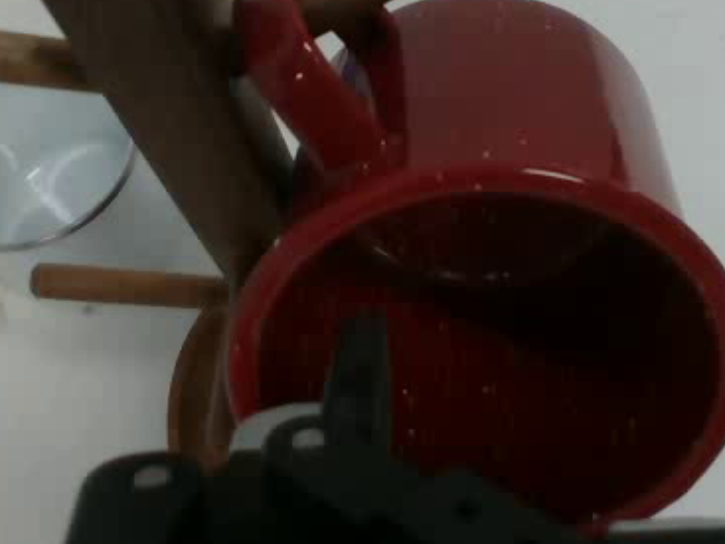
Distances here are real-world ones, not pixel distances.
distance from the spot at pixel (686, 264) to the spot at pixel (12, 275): 36 centimeters.
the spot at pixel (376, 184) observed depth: 21 centimeters.
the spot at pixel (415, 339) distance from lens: 31 centimeters.
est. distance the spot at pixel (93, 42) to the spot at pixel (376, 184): 6 centimeters.
